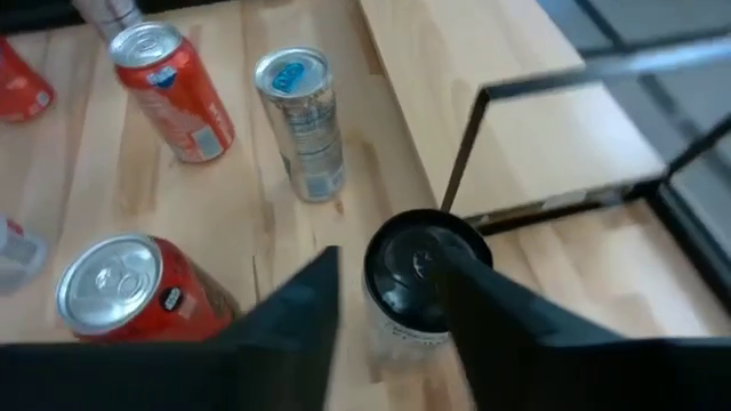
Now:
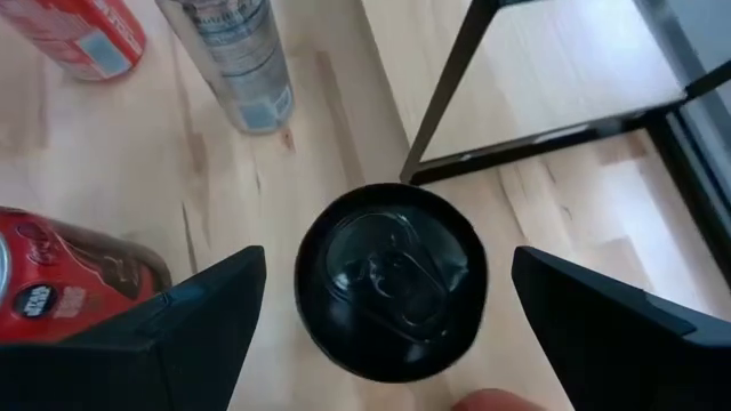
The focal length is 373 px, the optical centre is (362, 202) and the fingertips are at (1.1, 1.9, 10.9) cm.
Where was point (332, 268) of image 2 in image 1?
[388, 262]
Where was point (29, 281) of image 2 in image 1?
[170, 284]
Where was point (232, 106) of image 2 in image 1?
[300, 178]
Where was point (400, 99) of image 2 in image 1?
[429, 172]
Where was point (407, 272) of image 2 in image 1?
[437, 265]
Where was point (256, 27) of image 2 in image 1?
[325, 122]
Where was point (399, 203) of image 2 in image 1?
[433, 225]
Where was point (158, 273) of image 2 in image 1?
[231, 307]
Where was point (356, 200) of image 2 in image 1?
[403, 222]
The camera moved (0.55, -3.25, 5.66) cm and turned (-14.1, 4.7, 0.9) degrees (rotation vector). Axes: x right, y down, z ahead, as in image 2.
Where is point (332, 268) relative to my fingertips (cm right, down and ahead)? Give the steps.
Match in image 1: (388, 262)
Lens distortion: small
Corrected for the turn = (388, 262) rotated by (14.1, -4.7, -0.9) degrees = (357, 169)
Parallax in y = 169 − 268 = -99 px
Pixels from centre = 169 − 202 = -33 px
Depth = (focal length × move down − pixels from centre × move ahead) / parallax = (373 × (-3.25) − (-33) × 5.66) / (-99) = (-1212.25 − (-186.78)) / (-99) = -1025.47 / (-99) = 10.4 cm
Right of the camera = (x − centre x) × depth / focal length = (332 − 362) × 10.4 / 373 = -0.8 cm
Down from the camera = (y − centre y) × depth / focal length = (268 − 202) × 10.4 / 373 = 1.8 cm
From the fingertips = (right, down, depth) − fingertips = (-0.8, 1.8, 10.4) − (1.1, 1.9, 10.9) = (-1.9, -0.1, -0.5) cm
If I closed now, would that point be between the fingertips? yes
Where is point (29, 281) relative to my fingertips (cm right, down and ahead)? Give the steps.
Match in image 1: (170, 284)
Lens distortion: small
Corrected for the turn = (170, 284) rotated by (14.1, -4.7, -0.9) degrees = (135, 196)
Parallax in x = 135 − 29 = 106 px
Pixels from centre = 135 − 362 = -227 px
Depth = (focal length × move right − pixels from centre × move ahead) / parallax = (373 × 0.55 − (-227) × 5.66) / 106 = (205.15 − (-1284.82)) / 106 = 1489.97 / 106 = 14.1 cm
Right of the camera ≈ -12.8 cm
Down from the camera ≈ 3.0 cm
From the fingertips = (right, down, depth) − fingertips = (-12.8, 3.0, 14.1) − (1.1, 1.9, 10.9) = (-13.9, 1.1, 3.2) cm
If I closed now, would that point be between the fingertips? no
